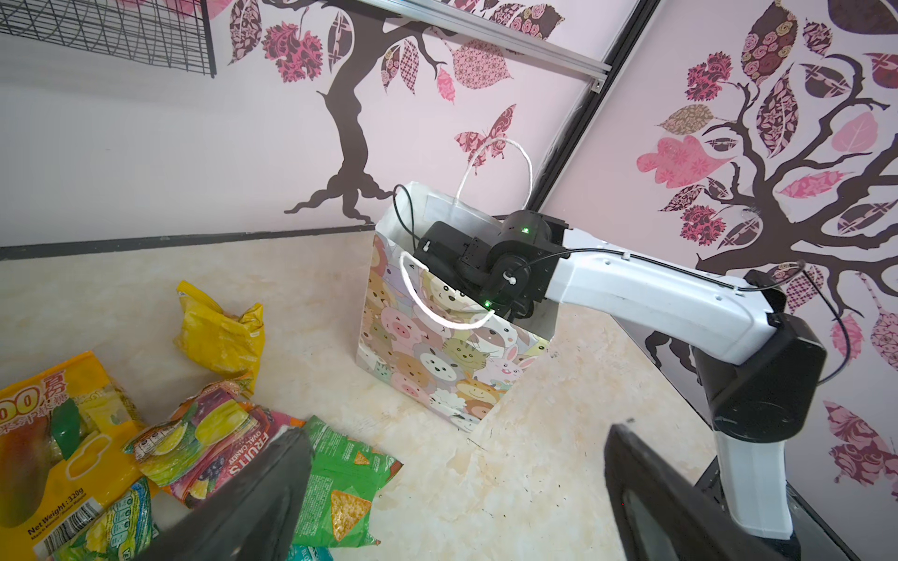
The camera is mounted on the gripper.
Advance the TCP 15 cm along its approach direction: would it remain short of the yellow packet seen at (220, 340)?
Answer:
Yep
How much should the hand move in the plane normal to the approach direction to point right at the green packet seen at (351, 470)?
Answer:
11.5 cm left, 27.0 cm down
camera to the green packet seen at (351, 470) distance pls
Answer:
36.1 cm
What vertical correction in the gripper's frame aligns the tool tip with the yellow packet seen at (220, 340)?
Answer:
16.9 cm down
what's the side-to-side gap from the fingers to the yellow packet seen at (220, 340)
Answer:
29.4 cm left
